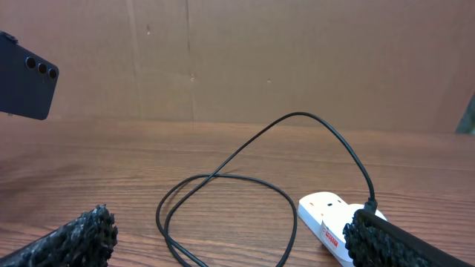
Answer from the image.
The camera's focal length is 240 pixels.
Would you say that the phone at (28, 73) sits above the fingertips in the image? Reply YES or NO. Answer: YES.
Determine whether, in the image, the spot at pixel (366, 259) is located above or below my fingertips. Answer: The spot at pixel (366, 259) appears below the fingertips in the image.
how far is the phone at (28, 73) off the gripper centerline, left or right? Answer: Estimate: 0.243 metres to the left.
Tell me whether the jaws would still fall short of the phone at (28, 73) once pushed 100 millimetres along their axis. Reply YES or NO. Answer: YES
